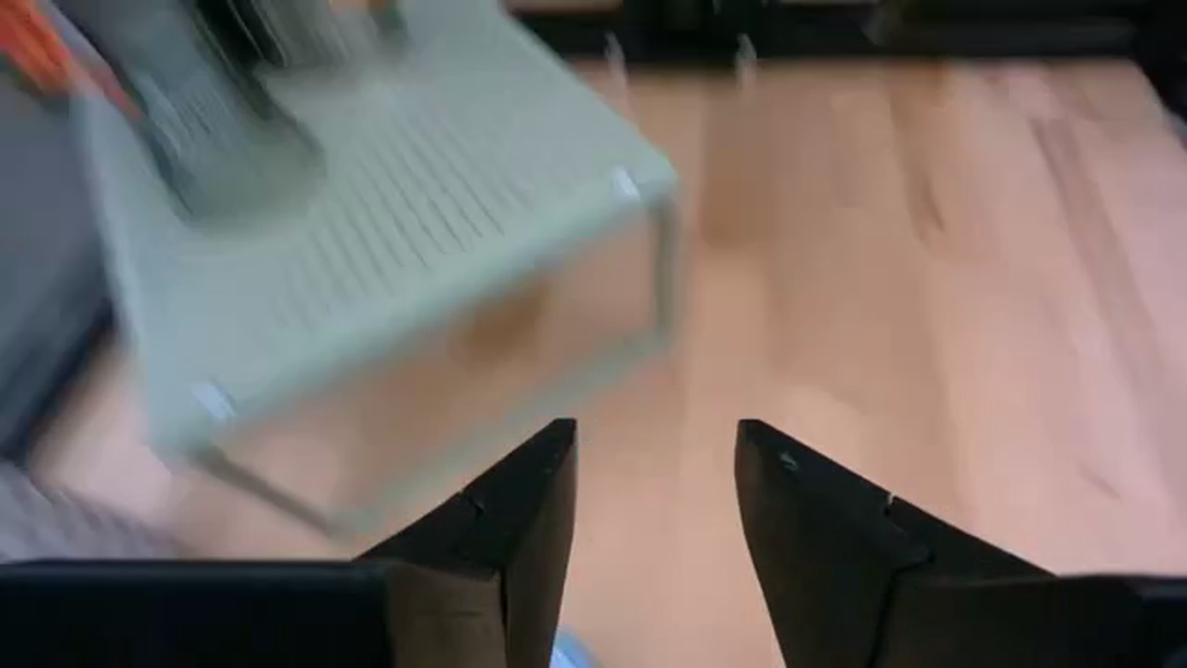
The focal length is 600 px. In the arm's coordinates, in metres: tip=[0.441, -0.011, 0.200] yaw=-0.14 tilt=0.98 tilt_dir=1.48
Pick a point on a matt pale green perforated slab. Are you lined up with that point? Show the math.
Matt pale green perforated slab: pixel (488, 167)
Where the gripper would land, going straight down: (652, 643)
Error right in the image ~ -0.063 m
Error up in the image ~ 0.164 m
Image right, in the arm's axes = (cos(yaw), sin(yaw)) = (cos(-0.14), sin(-0.14)) = (0.990, -0.140)
Image up, in the arm's axes = (-sin(yaw), cos(yaw)) = (0.140, 0.990)
Move = error right * image right + error up * image up = -0.063 * (0.990, -0.140) + 0.164 * (0.140, 0.990) = (-0.039, 0.171) m
Target = tip + move = (0.441, -0.011) + (-0.039, 0.171) = (0.402, 0.160) m
Length of the move = sqrt((-0.039)**2 + 0.171**2) = 0.175 m
Lined up (within 0.02 m)? 0.175 >= 0.02, so no
